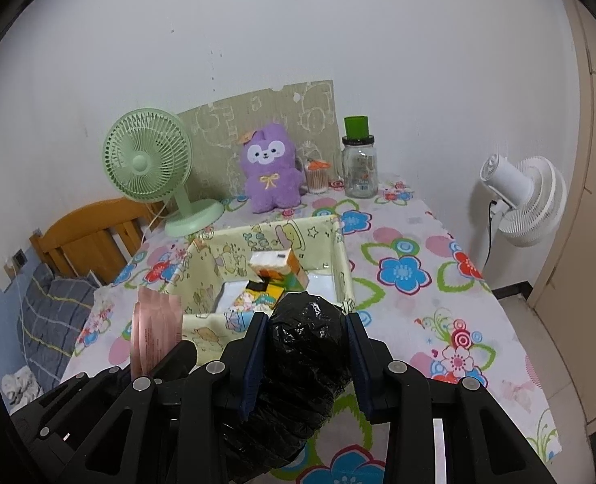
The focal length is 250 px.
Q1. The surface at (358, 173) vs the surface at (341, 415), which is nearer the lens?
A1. surface at (341, 415)

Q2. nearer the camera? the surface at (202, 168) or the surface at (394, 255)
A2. surface at (394, 255)

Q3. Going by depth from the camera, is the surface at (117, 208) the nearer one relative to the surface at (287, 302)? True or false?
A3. false

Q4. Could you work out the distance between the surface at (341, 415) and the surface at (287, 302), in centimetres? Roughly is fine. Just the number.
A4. 16

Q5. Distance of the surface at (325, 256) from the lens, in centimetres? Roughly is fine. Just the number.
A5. 34

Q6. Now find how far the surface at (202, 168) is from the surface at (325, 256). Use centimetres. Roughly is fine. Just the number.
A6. 50

